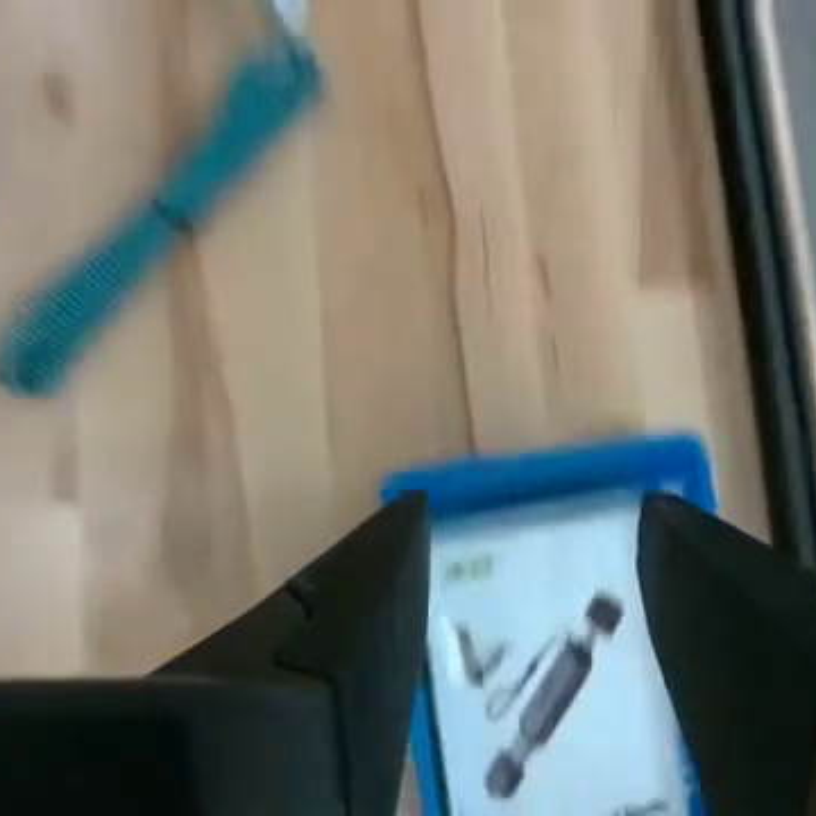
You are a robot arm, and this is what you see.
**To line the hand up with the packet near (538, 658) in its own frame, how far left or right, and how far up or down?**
Move 1.0 cm to the right and 11.5 cm down.

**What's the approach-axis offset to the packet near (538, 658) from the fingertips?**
Looks like 11.0 cm.

